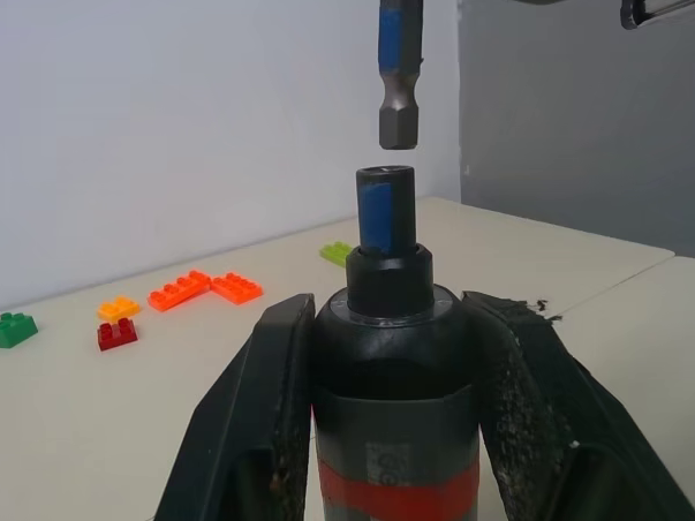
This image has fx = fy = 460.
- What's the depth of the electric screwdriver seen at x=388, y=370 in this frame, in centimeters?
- ~7.8 cm
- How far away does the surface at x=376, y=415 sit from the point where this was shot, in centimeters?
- ~7.9 cm
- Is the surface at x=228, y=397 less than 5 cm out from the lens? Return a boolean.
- False
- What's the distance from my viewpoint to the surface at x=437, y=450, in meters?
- ~0.080 m
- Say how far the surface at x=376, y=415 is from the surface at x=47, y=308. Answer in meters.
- ~0.540 m
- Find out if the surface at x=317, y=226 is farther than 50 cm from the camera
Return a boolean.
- True
